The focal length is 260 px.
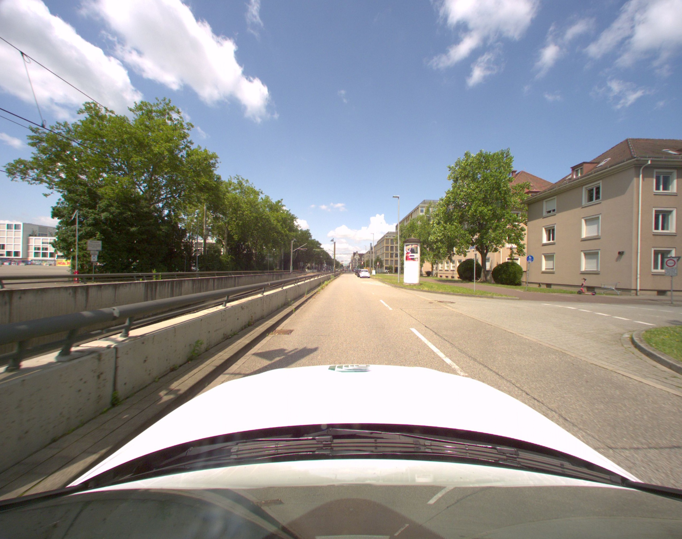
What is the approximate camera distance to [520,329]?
6710 millimetres

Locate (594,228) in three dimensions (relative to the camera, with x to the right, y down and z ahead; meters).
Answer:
(22.01, -3.43, 22.57)

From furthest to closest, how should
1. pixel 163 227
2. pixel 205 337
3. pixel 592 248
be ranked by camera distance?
pixel 163 227
pixel 592 248
pixel 205 337

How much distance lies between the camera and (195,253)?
35723 mm

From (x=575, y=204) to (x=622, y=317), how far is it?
20.2 metres

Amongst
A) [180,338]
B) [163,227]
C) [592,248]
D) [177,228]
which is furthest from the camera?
[177,228]

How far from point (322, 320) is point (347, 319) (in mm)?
778

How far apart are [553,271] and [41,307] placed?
3705 centimetres

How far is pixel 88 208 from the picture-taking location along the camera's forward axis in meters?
23.6

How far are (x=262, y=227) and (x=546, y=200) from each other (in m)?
44.4

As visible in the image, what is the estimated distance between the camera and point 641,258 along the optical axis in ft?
63.3

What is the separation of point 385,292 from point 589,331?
36.3ft

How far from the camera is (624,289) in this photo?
65.2ft

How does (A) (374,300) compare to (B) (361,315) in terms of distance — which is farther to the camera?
(A) (374,300)

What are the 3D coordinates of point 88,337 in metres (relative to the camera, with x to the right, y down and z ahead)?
(-2.49, 0.66, 2.47)

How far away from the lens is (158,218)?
1052 inches

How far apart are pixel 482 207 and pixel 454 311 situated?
2369 centimetres

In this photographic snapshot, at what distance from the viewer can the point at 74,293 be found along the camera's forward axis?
31.5 ft

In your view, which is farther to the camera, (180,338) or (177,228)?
(177,228)

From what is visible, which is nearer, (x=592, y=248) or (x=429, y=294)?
(x=429, y=294)

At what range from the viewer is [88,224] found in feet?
69.3

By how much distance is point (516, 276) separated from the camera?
3044 centimetres

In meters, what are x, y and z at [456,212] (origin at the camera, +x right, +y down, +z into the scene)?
(13.07, -6.49, 30.06)
